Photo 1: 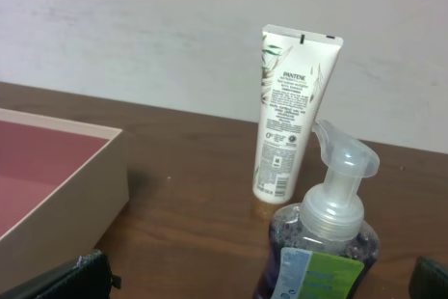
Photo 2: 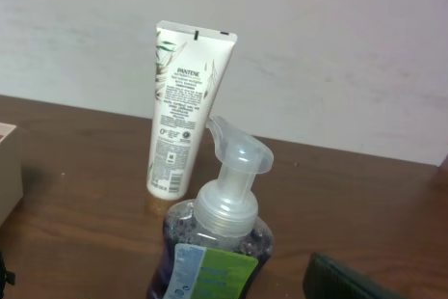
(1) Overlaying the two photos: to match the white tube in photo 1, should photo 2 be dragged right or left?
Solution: right
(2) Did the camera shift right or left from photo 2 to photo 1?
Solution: left
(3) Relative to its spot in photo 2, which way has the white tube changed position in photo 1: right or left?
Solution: right
